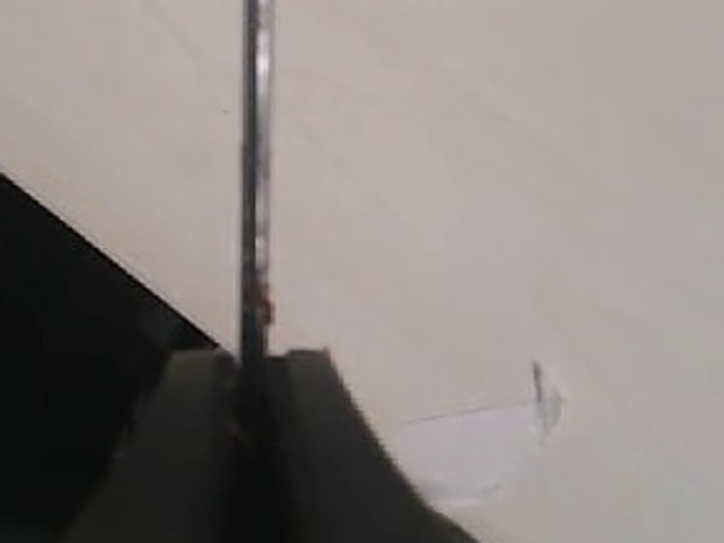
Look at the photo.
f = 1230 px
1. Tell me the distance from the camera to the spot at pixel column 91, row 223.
approx. 27.0 cm
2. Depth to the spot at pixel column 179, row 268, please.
approx. 27.0 cm
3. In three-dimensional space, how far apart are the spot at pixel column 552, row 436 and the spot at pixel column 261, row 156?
approx. 8.2 cm
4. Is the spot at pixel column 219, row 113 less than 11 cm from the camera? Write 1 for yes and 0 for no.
0
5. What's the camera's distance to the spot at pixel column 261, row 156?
approx. 25.5 cm
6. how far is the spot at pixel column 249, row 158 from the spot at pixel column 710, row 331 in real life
approx. 9.6 cm
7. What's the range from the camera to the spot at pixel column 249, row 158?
approx. 25.7 cm
